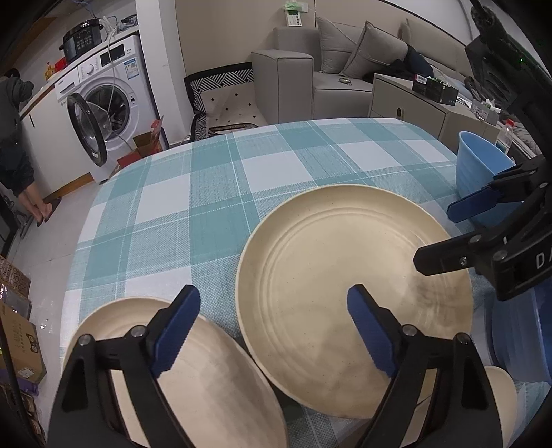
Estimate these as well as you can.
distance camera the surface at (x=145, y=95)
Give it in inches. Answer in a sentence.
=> I'd estimate 32.5 inches.
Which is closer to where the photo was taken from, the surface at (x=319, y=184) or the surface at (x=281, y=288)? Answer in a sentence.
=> The surface at (x=281, y=288) is nearer the lens.
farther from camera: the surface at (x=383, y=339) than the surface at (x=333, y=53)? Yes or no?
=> No
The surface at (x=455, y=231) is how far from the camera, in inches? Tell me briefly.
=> 7.4 inches or so.
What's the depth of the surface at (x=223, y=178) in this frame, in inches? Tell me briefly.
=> Looks like 10.2 inches.
